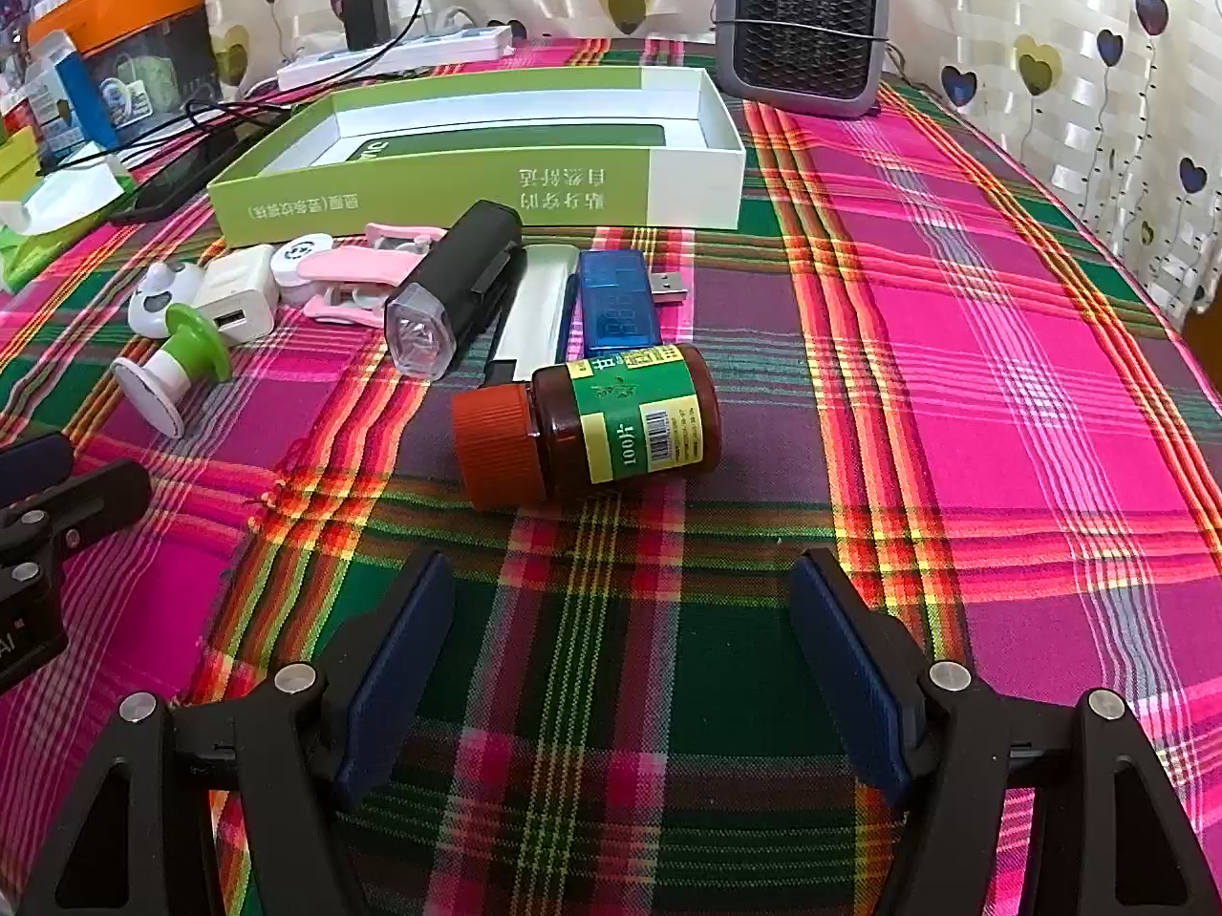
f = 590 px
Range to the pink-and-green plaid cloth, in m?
0.088
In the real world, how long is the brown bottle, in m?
0.055
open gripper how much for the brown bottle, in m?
0.027
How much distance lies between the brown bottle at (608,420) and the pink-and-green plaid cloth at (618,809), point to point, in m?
0.076
